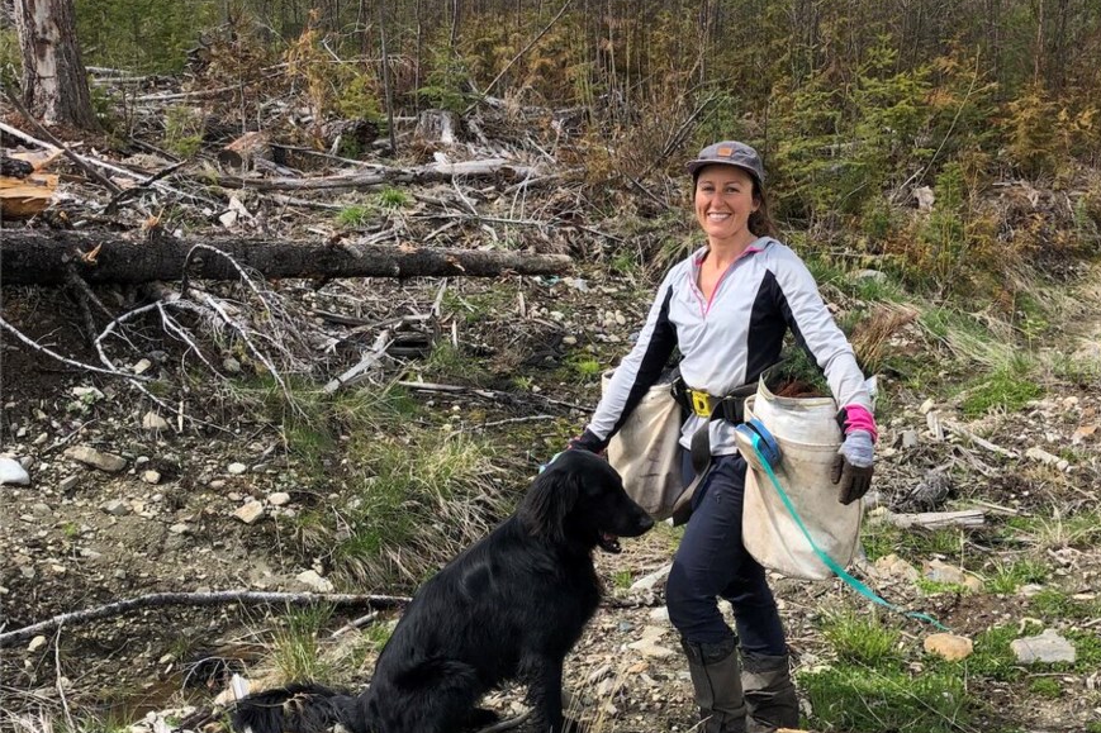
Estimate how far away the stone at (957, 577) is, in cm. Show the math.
Edges: (923, 566), (983, 588)
Physical size ≈ 32.7 cm
Size in the image = sqrt((983 - 923)^2 + (588 - 566)^2) = 64 px
Focal length ≈ 930 px
Distance = focal length * physical size / size in the image = 930 * 32.7 / 64 = 475.2 cm
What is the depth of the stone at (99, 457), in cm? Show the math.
Edges: (66, 449), (126, 467)
Physical size ≈ 35.2 cm
Size in the image = sqrt((126 - 66)^2 + (467 - 449)^2) = 63 px
Distance = focal length * physical size / size in the image = 930 * 35.2 / 63 = 519.6 cm
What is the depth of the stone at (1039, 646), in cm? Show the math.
Edges: (1011, 649), (1074, 646)
Physical size ≈ 26.5 cm
Size in the image = sqrt((1074 - 1011)^2 + (649 - 646)^2) = 63 px
Distance = focal length * physical size / size in the image = 930 * 26.5 / 63 = 391.2 cm
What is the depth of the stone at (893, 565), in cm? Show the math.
Edges: (873, 566), (918, 571)
Physical size ≈ 23.2 cm
Size in the image = sqrt((918 - 873)^2 + (571 - 566)^2) = 45 px
Distance = focal length * physical size / size in the image = 930 * 23.2 / 45 = 479.5 cm
